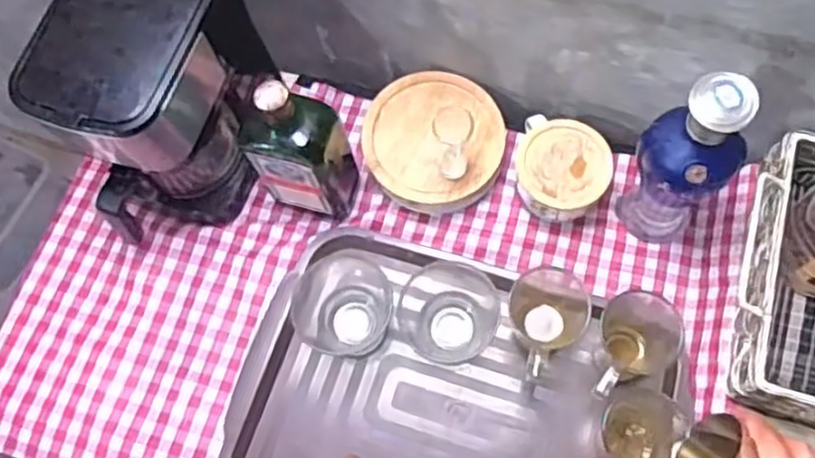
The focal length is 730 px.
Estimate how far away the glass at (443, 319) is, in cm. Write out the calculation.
Endpoints: (448, 259), (448, 365)
Physical size ≈ 10.6 cm
Size in pixels = 365 − 259 = 106 px
Distance from the camera = focal length × physical size ÷ size in pixels = 730 × 10.6 ÷ 106 = 73.0 cm
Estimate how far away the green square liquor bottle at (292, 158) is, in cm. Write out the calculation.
Endpoints: (282, 80), (282, 204)
Physical size ≈ 12.4 cm
Size in pixels = 204 − 80 = 124 px
Distance from the camera = focal length × physical size ÷ size in pixels = 730 × 12.4 ÷ 124 = 73.0 cm
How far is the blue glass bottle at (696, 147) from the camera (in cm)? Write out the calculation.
Endpoints: (754, 83), (623, 224)
Physical size ≈ 18.1 cm
Size in pixels = √((754 − 623)² + (224 − 83)²) = 192 px
Distance from the camera = focal length × physical size ÷ size in pixels = 730 × 18.1 ÷ 192 = 68.8 cm
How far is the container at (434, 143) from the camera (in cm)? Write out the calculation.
Endpoints: (360, 143), (506, 143)
Physical size ≈ 16.3 cm
Size in pixels = 506 − 360 = 146 px
Distance from the camera = focal length × physical size ÷ size in pixels = 730 × 16.3 ÷ 146 = 81.5 cm
